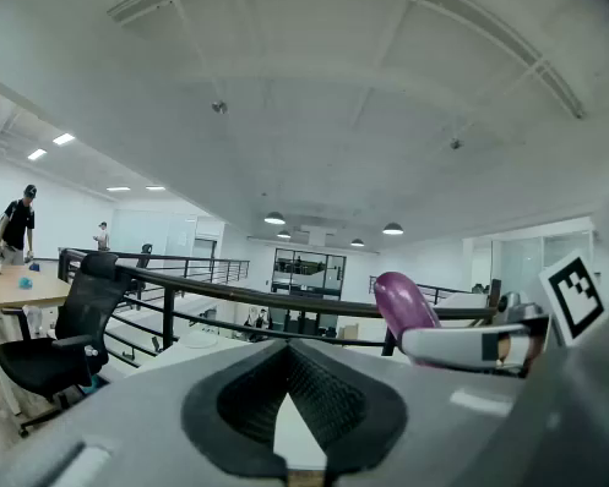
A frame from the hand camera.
please estimate depth for pixel (166, 108)
1.90m
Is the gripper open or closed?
The gripper's fingers are partly open, with a gap between them.
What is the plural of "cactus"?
Cacti or cactuses
Kindly provide the distance between pixel (174, 202) and the eggplant at (404, 305).
6.97m
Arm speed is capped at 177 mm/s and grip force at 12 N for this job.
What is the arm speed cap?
The arm speed is capped at 177 mm/s.
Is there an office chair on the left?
Yes, a black one.
Compare the depth of the eggplant at (404, 305) and pixel (174, 202). Which is farther?
pixel (174, 202)
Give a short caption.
Robot gripper view of a bright office with railings
